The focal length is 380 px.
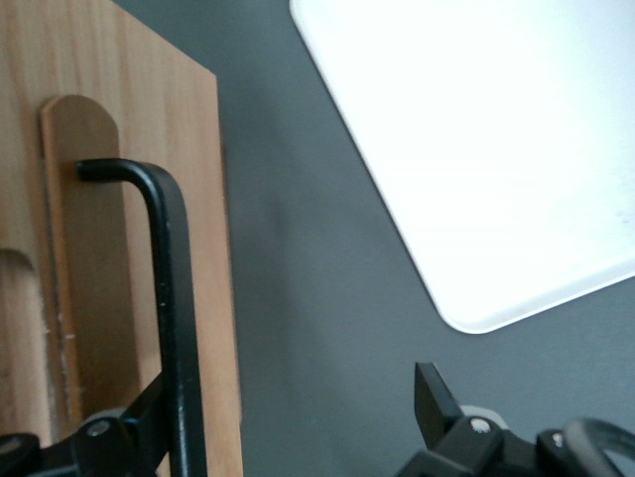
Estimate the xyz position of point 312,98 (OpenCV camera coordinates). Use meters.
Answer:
(-0.010, -0.141, 0.384)

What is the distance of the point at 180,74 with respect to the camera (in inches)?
7.44

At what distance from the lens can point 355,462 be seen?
41.3 cm

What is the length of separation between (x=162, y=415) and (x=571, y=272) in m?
0.364

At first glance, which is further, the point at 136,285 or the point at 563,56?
the point at 563,56

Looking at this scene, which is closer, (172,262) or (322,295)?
(172,262)

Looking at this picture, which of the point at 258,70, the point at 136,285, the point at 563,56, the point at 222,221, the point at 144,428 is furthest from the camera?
the point at 258,70

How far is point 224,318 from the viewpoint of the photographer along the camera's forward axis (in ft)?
0.695

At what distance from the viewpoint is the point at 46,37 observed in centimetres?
12.1

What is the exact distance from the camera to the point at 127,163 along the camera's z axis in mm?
122

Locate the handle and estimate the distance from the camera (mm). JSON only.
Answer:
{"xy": [170, 299], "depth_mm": 116}

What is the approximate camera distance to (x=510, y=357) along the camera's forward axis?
1.208ft

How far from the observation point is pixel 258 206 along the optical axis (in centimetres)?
40.8

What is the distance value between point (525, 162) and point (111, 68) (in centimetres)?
33.7

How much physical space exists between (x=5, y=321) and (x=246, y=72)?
0.346m

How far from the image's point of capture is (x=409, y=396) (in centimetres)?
39.3

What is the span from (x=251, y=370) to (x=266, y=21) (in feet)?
1.220

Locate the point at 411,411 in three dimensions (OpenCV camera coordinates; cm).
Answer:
(9.3, 17.9, 39.4)
